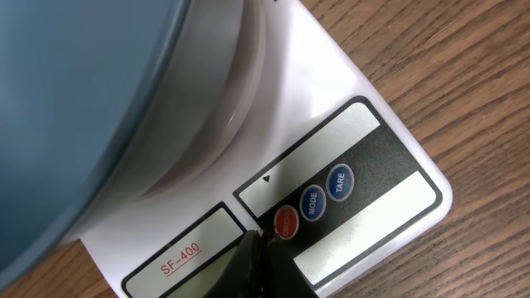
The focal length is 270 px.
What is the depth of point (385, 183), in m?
0.110
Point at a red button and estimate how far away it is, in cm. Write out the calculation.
Location: (285, 223)
Edge pixels: (286, 205), (286, 239)
Span in the image = 239 − 205 = 34 px
Actual span ≈ 1.5 cm
Depth = focal length × actual span / span in the image = 270 × 1.5 / 34 = 11.9 cm
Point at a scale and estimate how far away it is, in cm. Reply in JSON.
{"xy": [348, 141], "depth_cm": 11.0}
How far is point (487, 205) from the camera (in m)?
0.118
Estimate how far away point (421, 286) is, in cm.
12.3
